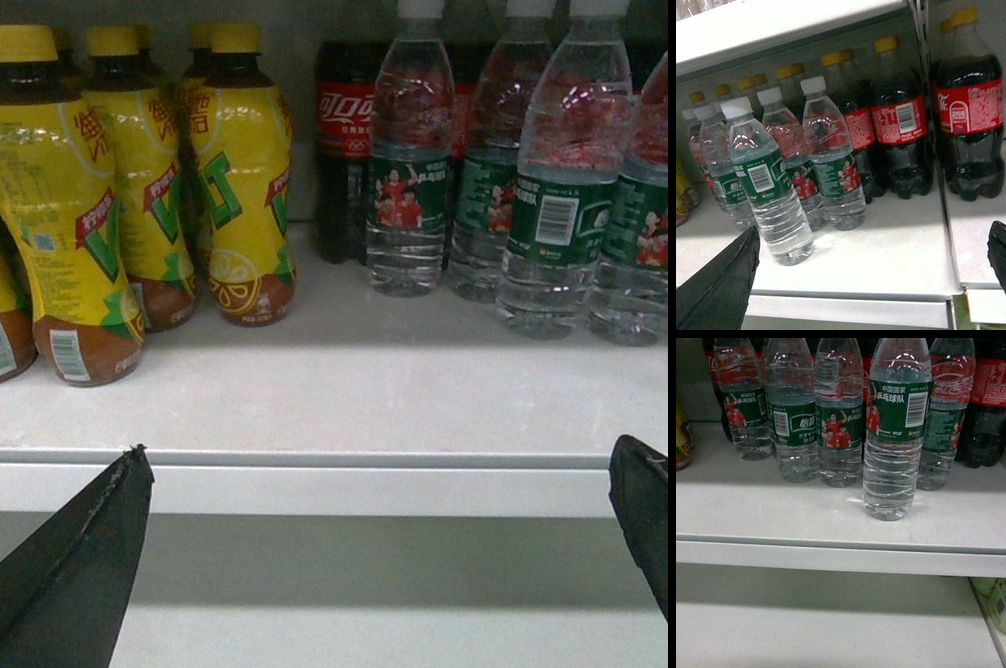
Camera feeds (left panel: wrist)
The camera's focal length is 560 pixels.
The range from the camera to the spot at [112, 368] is 0.35 m.
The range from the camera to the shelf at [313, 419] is 0.33 m.
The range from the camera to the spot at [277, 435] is 0.32 m.
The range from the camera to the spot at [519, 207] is 0.38 m.
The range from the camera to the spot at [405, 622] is 0.48 m.
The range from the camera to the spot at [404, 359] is 0.39 m.
